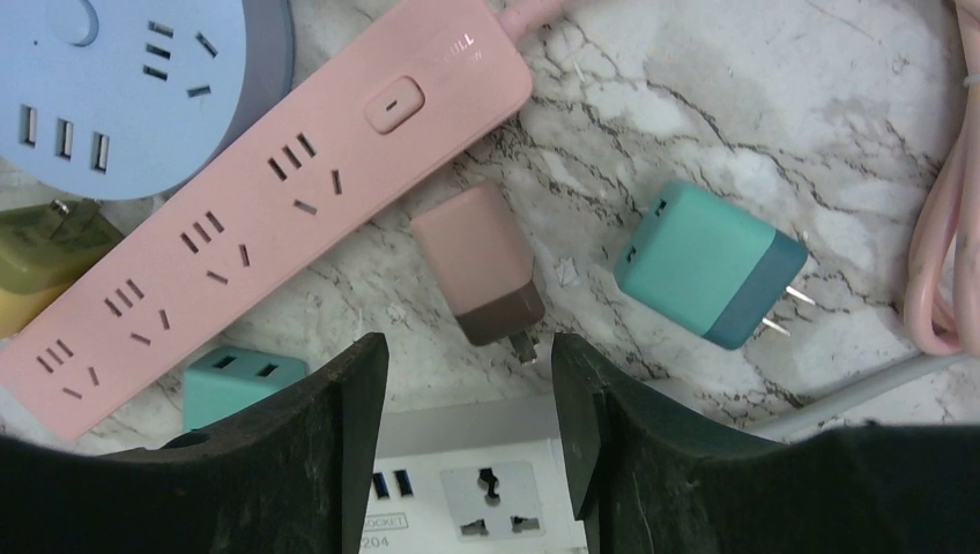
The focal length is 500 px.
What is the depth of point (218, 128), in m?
0.153
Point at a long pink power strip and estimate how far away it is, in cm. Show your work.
Location: (423, 83)
Edge pixels: (240, 137), (325, 251)
Apparent size = sqrt((325 - 240)^2 + (251 - 137)^2) = 142 px
True size ≈ 4.3 cm
Depth = focal length * true size / apparent size = 500 * 4.3 / 142 = 15.1 cm
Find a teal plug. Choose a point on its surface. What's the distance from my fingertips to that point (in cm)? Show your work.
Where the fingertips would meet: at (470, 342), depth ≈ 14.9 cm
Teal plug: at (708, 264), depth ≈ 15.5 cm
Forward = object depth - fingertip depth = 15.5 - 14.9 = 0.6 cm
Right of the fingertips ≈ 7.3 cm
Down from the fingertips ≈ -2.3 cm
Distance = sqrt(forward^2 + right^2 + down^2) = sqrt(0.6^2 + 7.3^2 + (-2.3)^2) = 7.7 cm
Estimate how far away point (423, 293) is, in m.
0.195
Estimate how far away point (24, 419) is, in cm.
23.2
